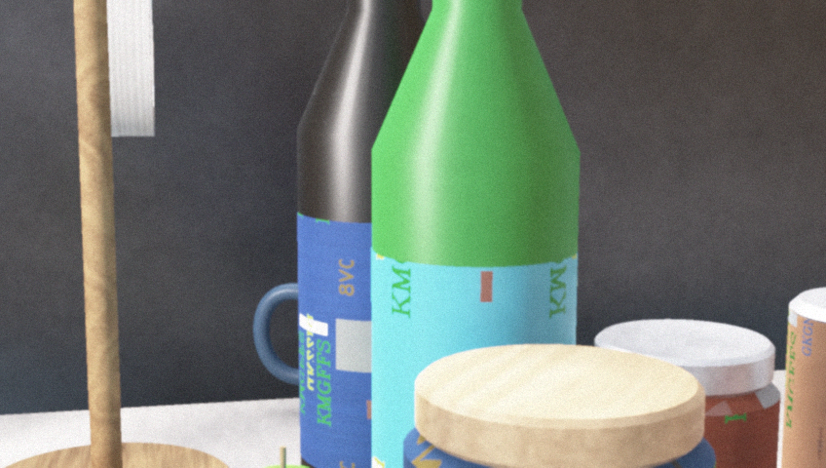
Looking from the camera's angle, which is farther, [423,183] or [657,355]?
[657,355]

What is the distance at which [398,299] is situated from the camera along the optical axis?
1.517 feet

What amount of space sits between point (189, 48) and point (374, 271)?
1.509 feet

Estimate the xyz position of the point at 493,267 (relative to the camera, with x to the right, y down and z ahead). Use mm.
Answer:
(27, 11, 448)

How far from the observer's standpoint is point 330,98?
55.0 cm

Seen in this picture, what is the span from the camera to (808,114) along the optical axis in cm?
99.9

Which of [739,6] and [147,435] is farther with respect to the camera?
[739,6]

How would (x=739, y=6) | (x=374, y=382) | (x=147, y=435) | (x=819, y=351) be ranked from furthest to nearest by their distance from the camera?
(x=739, y=6)
(x=147, y=435)
(x=819, y=351)
(x=374, y=382)

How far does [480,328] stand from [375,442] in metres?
0.067

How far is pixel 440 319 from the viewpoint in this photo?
1.488 ft

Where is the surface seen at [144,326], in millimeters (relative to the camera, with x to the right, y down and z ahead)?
(-188, 64, 917)

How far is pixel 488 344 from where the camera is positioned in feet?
1.485

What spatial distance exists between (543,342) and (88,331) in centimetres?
25.0

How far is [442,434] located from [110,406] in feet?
1.015

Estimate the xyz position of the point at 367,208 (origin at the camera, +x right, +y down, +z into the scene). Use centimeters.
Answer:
(-1.9, -1.1, 54.3)

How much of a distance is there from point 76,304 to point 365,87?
433mm

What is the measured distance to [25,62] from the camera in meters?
0.872

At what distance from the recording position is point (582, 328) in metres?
0.987

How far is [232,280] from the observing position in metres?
0.925

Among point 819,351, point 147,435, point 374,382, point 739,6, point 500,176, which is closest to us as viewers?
point 500,176

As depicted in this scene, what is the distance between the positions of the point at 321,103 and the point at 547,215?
5.47 inches

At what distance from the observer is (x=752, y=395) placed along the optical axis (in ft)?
1.620

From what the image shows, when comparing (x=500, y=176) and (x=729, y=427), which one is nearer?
(x=500, y=176)
